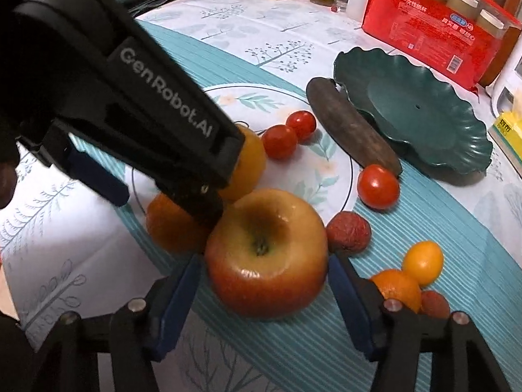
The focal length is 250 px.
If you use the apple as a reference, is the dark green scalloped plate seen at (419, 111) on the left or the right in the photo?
right

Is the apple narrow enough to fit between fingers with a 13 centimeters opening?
Yes.

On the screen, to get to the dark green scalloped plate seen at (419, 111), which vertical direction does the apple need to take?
up

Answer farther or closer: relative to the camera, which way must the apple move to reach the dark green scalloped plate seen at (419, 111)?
farther

